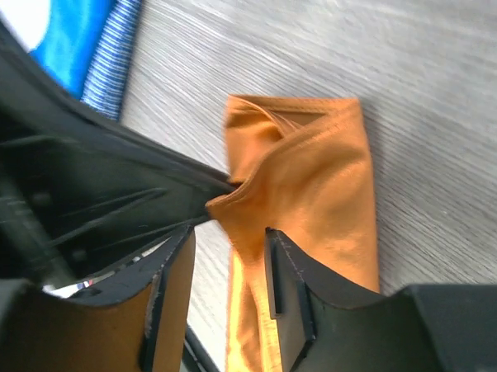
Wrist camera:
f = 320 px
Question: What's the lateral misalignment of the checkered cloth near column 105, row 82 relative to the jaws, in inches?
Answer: Left: 4.9 in.

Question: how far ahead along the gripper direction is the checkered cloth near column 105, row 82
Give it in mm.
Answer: 202 mm.

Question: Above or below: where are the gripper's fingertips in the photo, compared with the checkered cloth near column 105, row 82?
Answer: Below.

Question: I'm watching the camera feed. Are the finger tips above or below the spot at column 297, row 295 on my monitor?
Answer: Above.

